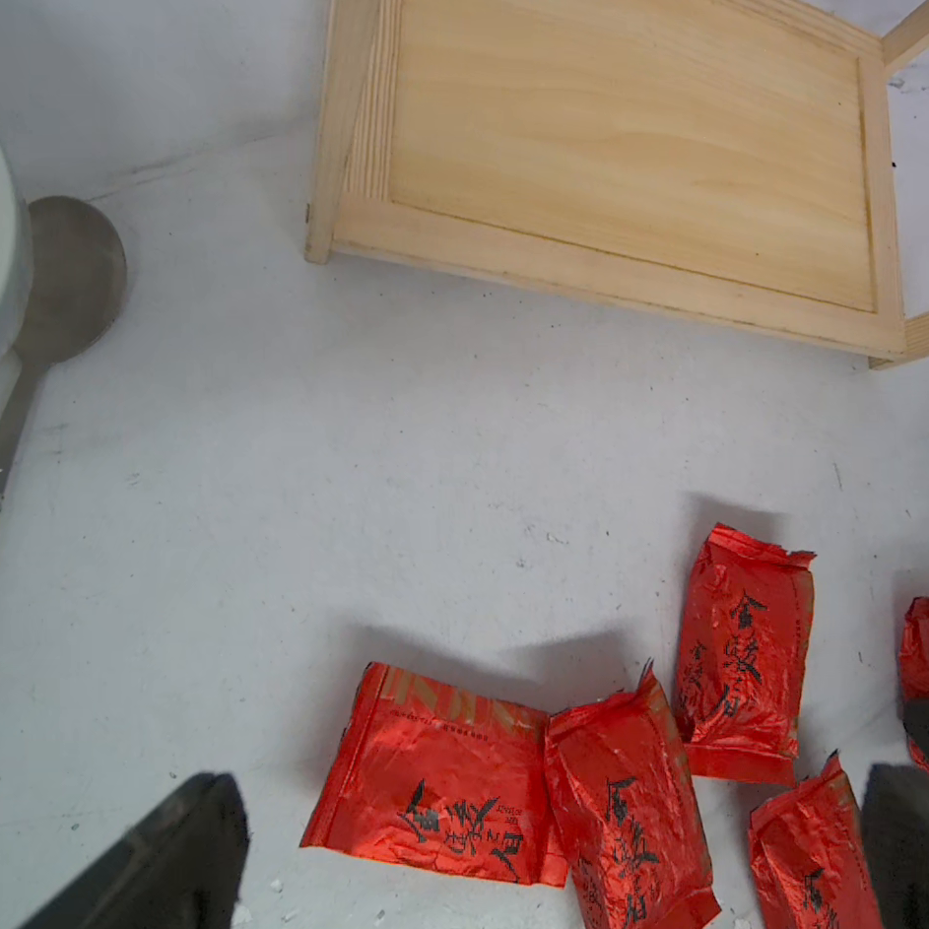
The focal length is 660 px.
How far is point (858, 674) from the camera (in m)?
0.332
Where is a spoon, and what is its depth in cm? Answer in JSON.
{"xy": [78, 288], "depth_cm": 21.4}
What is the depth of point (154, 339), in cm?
23.2
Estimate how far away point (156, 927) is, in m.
0.071
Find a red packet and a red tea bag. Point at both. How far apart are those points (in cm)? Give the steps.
Red packet: pixel (432, 797), depth ≈ 22.3 cm
Red tea bag: pixel (623, 797), depth ≈ 23.6 cm
Difference in the image plane ≈ 6.6 cm
Depth difference = 23.6 − 22.3 = 1.3 cm
Distance = √(difference in the image plane² + depth difference²) = √(6.6² + 1.3²) = 6.7 cm
